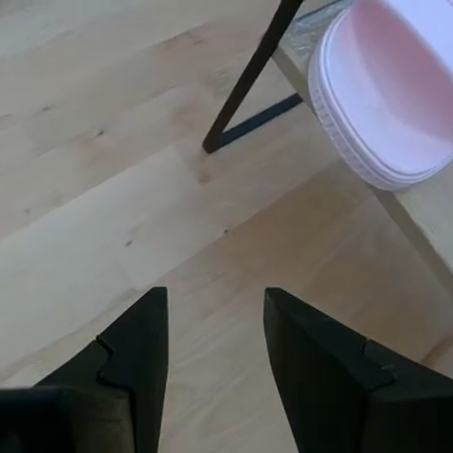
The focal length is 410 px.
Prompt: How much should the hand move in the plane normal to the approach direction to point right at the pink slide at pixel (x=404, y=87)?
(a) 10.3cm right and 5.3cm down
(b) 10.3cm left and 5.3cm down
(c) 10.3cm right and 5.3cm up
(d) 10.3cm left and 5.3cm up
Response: c

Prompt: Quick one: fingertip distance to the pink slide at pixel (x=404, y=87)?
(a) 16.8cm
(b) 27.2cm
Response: a

